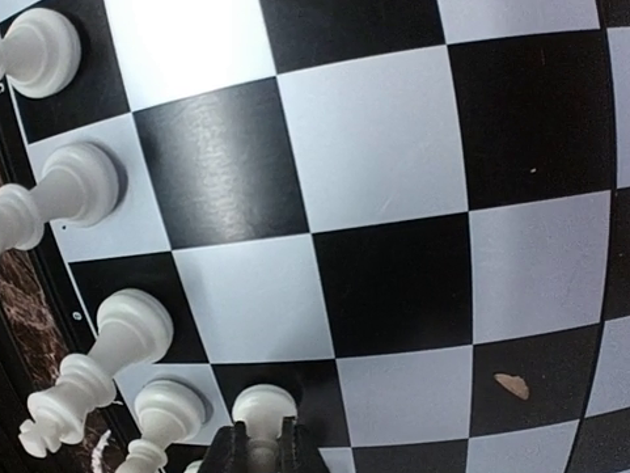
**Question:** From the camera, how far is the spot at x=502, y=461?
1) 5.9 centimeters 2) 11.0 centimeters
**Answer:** 2

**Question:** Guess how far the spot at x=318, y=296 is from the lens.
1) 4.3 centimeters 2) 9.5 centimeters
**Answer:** 2

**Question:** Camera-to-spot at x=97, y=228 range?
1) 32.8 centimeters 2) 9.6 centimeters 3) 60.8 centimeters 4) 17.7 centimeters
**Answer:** 2

